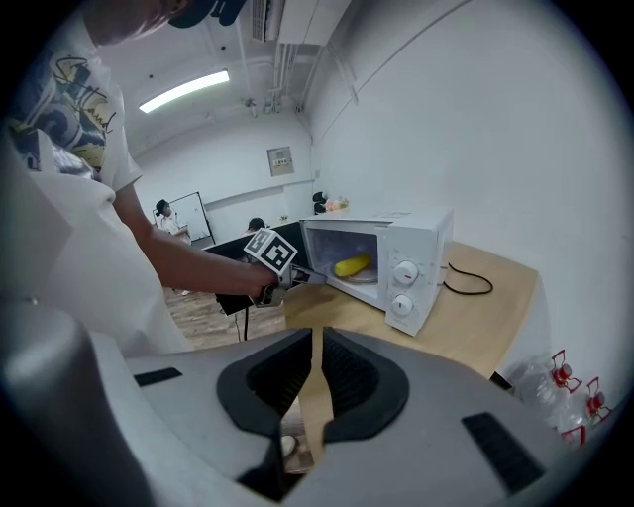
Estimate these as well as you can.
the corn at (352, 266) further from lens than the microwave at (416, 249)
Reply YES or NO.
YES.
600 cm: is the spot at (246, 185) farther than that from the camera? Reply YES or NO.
NO.
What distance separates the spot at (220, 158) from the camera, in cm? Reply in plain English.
The spot at (220, 158) sits 231 cm from the camera.
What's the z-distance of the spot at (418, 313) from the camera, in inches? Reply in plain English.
The depth of the spot at (418, 313) is 10 in.
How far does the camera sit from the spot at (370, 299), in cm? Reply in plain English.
The spot at (370, 299) sits 39 cm from the camera.
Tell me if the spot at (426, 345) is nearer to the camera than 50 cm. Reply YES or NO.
YES.
